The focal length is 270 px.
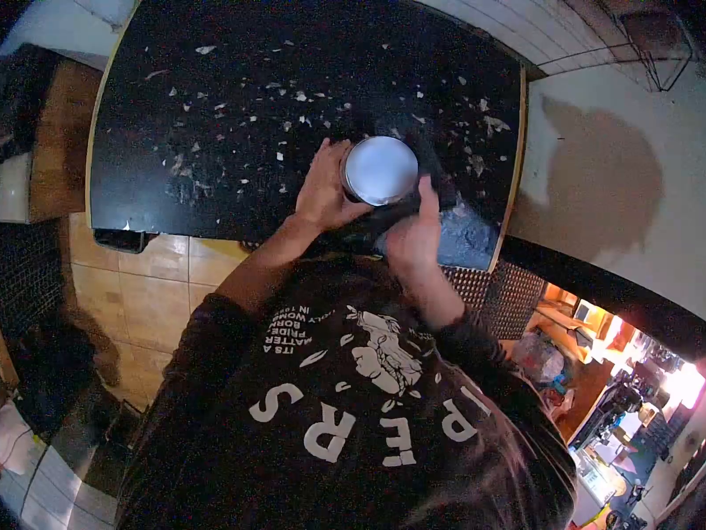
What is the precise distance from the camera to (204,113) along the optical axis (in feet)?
1.179

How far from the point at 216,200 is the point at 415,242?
337 mm

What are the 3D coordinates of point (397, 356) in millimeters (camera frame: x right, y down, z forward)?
(43, 87, 247)

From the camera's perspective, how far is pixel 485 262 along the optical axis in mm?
565

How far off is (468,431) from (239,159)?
47.3 centimetres

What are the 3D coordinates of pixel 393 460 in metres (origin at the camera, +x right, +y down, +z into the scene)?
(0.028, 0.128, 0.143)

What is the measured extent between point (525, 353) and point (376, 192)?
2212 millimetres

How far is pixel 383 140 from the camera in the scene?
30.2 cm

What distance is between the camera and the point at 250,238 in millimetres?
456

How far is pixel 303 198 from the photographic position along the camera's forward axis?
416 millimetres

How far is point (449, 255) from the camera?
0.540 m

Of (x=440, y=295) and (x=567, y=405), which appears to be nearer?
(x=440, y=295)

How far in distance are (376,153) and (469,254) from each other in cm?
34.7

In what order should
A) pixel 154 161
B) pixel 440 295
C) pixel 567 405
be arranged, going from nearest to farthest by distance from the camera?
pixel 440 295, pixel 154 161, pixel 567 405

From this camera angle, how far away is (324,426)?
0.155m

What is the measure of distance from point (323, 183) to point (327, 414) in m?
0.323

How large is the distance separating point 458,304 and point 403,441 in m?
0.209

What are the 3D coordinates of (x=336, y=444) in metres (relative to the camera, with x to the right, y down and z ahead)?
(-0.010, 0.114, 0.146)

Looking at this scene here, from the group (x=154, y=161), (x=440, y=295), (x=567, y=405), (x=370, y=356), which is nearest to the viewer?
(x=370, y=356)

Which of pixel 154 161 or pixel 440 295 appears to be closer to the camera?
pixel 440 295

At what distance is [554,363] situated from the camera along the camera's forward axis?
157.4cm

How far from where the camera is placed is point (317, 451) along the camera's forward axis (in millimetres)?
139

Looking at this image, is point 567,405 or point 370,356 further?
point 567,405
